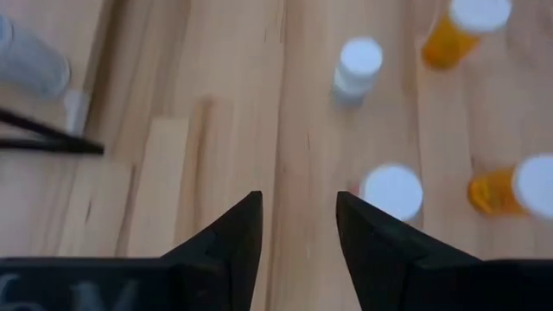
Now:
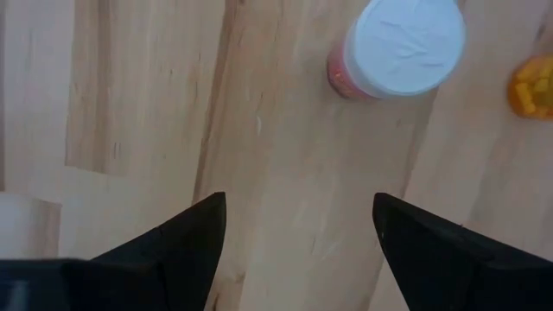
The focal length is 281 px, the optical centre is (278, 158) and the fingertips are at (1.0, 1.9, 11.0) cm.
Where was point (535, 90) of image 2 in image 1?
[485, 198]
